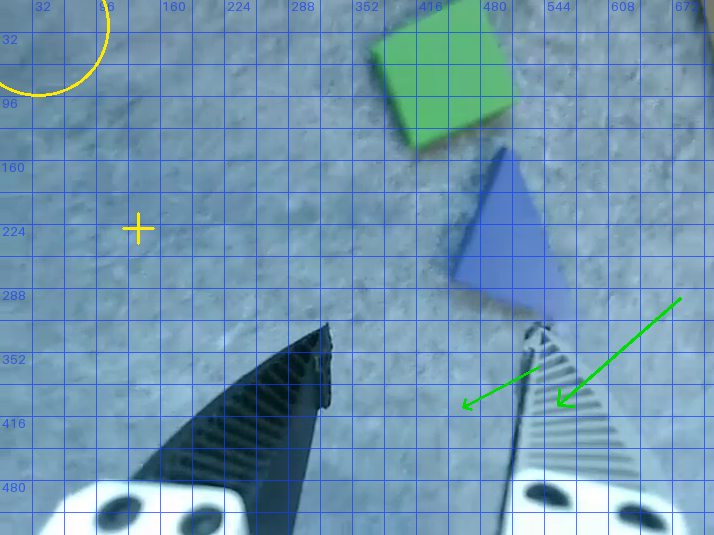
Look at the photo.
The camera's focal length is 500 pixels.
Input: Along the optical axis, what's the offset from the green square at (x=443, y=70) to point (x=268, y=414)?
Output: Approx. -2.2 inches
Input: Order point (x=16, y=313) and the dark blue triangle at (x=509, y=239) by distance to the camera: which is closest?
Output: The dark blue triangle at (x=509, y=239)
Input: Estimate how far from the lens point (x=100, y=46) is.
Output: Approx. 6.7 inches
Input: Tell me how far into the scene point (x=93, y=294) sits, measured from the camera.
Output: Approx. 7.4 inches
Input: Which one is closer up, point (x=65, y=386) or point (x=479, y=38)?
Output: Point (x=479, y=38)
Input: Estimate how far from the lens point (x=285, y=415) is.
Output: Approx. 3.9 inches
